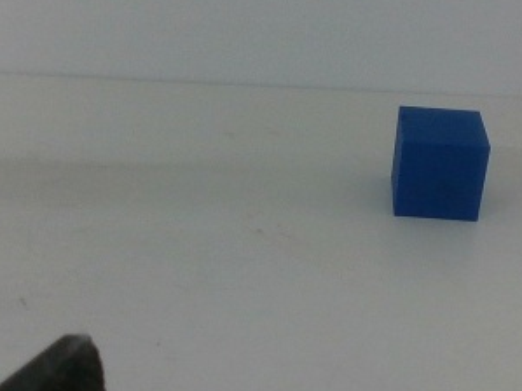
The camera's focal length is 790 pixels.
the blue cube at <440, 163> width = 5.2cm
